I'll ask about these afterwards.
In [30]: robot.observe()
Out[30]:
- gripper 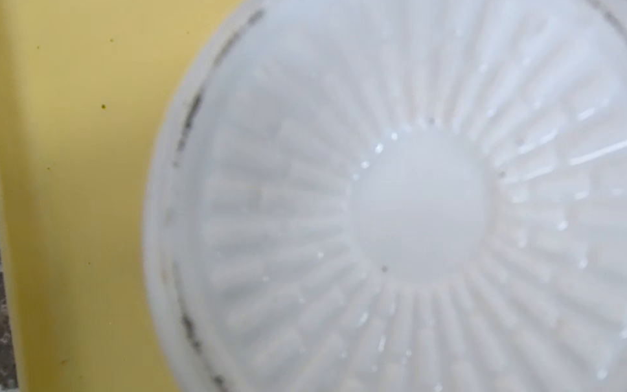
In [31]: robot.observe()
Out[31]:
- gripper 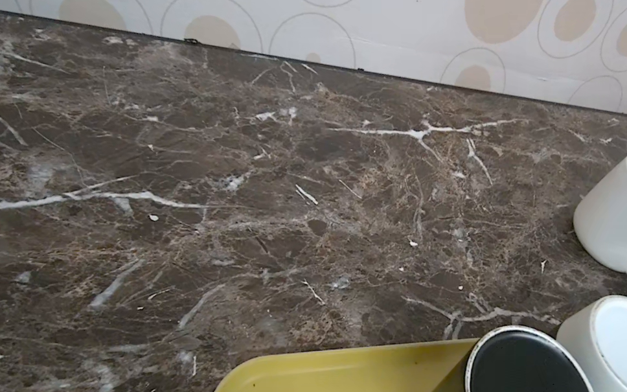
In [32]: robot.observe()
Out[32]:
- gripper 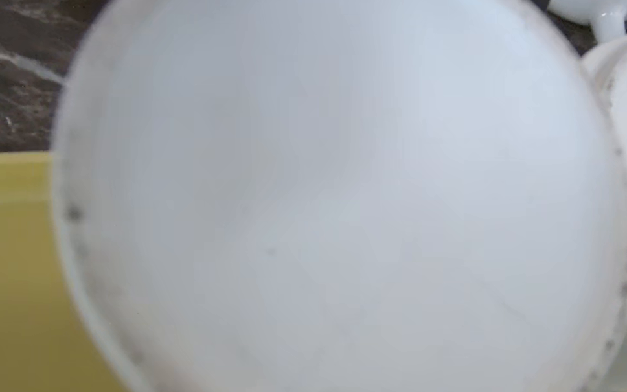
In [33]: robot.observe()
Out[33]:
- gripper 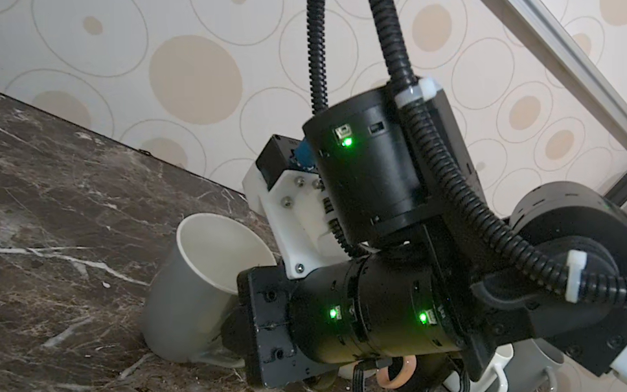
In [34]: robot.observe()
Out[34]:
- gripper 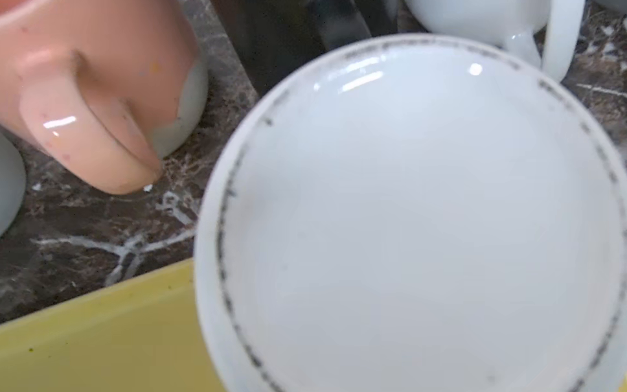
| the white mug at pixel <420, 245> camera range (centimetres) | 7.2 |
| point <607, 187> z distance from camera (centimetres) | 6.6 |
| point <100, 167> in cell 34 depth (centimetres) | 16.6 |
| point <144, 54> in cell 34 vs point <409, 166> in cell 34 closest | point <409, 166> in cell 34 |
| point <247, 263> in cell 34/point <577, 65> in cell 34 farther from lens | point <577, 65> in cell 34 |
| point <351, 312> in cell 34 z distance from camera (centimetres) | 7.0 |
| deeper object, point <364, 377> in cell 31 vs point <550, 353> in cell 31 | point <364, 377> in cell 31 |
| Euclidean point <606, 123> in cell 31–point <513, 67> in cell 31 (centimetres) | 16.3 |
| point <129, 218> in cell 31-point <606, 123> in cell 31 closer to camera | point <129, 218> in cell 31 |
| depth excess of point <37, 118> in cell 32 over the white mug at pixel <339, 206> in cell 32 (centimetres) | 11.8 |
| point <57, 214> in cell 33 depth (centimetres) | 46.8 |
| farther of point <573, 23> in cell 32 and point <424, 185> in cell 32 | point <573, 23> in cell 32 |
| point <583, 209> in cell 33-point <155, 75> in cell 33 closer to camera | point <583, 209> in cell 33 |
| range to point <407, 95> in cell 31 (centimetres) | 53.5 |
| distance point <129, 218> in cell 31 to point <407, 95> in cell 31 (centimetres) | 32.8 |
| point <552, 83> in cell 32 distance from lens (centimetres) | 5.7 |
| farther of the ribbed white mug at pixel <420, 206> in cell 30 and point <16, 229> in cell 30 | point <16, 229> in cell 30 |
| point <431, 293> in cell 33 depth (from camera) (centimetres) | 19.1 |
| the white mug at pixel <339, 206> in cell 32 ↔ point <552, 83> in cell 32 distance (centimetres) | 3.5 |
